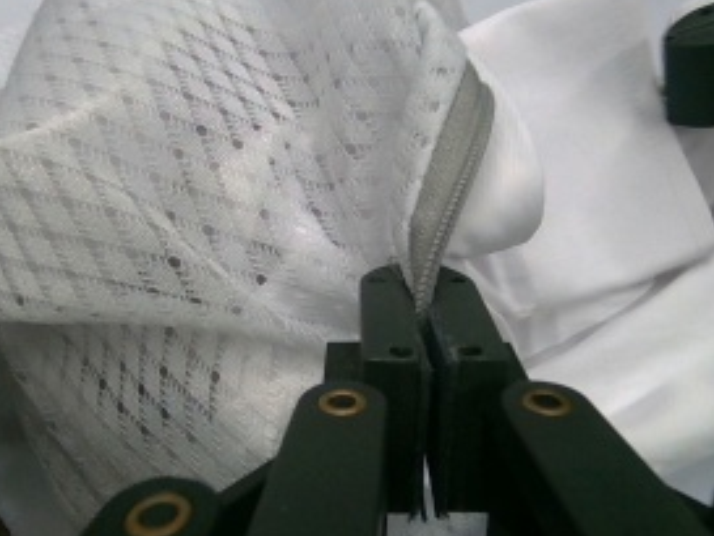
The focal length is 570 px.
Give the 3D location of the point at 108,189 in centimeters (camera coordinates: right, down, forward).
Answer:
(-5.2, -1.6, 11.9)

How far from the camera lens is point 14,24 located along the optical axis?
10.69 inches

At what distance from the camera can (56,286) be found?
0.110 m

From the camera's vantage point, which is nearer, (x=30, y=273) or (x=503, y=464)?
(x=503, y=464)

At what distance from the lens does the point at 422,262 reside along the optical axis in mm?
98

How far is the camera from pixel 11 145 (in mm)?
113

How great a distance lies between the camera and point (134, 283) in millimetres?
113

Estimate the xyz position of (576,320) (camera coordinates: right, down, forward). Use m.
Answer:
(0.058, 0.014, 0.150)

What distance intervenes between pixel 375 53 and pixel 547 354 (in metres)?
0.087

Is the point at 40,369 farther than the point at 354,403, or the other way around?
the point at 40,369

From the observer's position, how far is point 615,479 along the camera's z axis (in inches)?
2.18

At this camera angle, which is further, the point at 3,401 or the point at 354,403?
the point at 3,401

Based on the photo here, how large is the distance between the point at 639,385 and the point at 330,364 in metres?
0.098

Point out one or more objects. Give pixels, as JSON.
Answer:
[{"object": "mesh", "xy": [192, 202]}]

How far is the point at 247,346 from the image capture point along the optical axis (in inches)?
4.72

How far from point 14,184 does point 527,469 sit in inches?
4.21

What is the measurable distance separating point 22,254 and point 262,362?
52mm

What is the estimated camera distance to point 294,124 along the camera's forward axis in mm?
145
